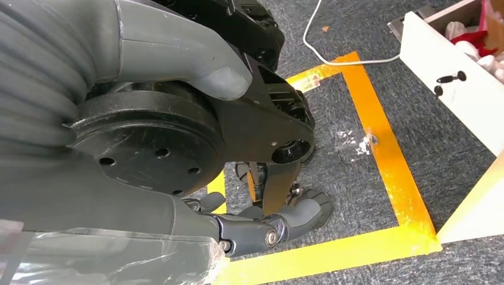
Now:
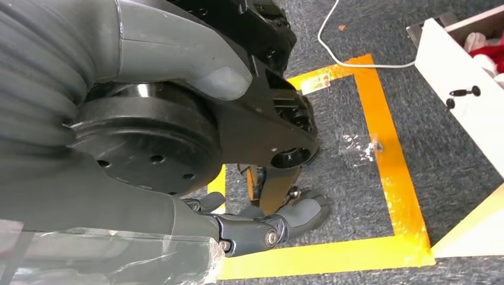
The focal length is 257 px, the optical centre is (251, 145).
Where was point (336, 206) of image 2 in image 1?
[338, 203]
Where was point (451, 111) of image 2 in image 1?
[440, 98]
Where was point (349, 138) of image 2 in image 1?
[344, 134]
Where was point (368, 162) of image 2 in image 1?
[365, 156]
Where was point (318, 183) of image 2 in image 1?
[318, 181]
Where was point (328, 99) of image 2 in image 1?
[319, 98]
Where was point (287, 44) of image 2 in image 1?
[277, 43]
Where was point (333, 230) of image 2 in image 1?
[338, 226]
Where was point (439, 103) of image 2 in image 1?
[427, 91]
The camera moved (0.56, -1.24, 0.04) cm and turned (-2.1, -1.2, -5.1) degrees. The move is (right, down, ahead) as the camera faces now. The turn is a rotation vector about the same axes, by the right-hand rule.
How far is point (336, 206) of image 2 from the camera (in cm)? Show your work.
In image 1: (338, 203)
Lens distortion: small
Corrected for the turn = (338, 203) rotated by (2.1, 1.2, 5.1) degrees = (338, 201)
Shift in y = 201 - 206 = -5 px, too small to triangulate
Depth ≈ 58.1 cm
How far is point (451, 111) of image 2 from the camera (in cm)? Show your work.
In image 1: (440, 98)
Lens distortion: small
Corrected for the turn = (440, 98) rotated by (2.1, 1.2, 5.1) degrees = (454, 105)
Shift in y = 105 - 111 = -6 px, too small to triangulate
Depth ≈ 56.2 cm
